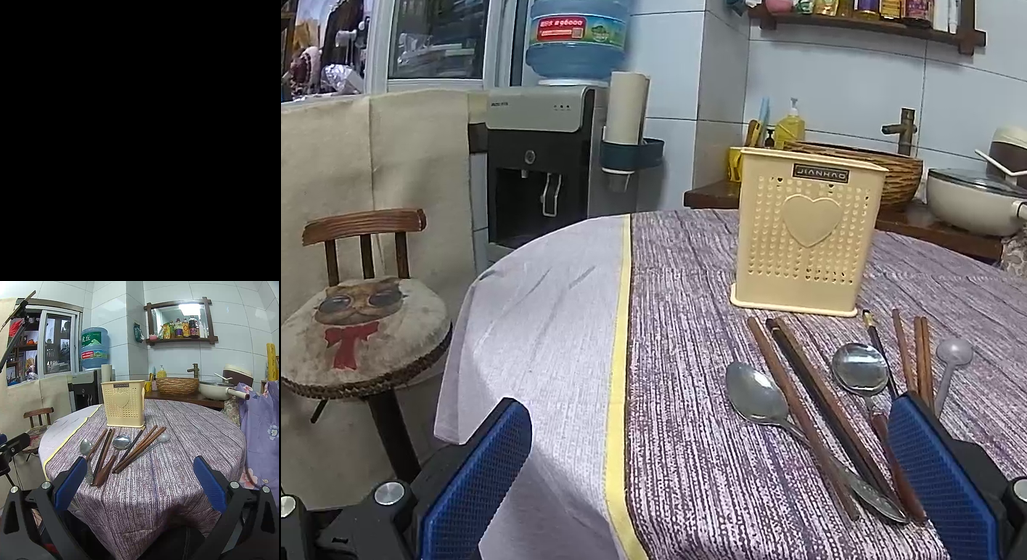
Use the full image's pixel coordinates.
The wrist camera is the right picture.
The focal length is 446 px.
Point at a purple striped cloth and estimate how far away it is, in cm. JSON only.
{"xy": [767, 511], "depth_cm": 19.9}
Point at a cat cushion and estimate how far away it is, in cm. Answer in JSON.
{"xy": [361, 322], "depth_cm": 50.5}
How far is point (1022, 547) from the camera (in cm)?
4.8
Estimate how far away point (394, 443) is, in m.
0.584
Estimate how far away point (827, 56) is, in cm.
128.0
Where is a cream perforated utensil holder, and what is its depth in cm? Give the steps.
Position in the image: (807, 235)
Edges: (740, 226), (870, 239)
Span in the image = √((870 - 740)² + (239 - 226)²) = 131 px
Physical span ≈ 12.8 cm
Distance from the camera = focal length · physical span / span in the image = 446 · 12.8 / 131 = 43.6 cm
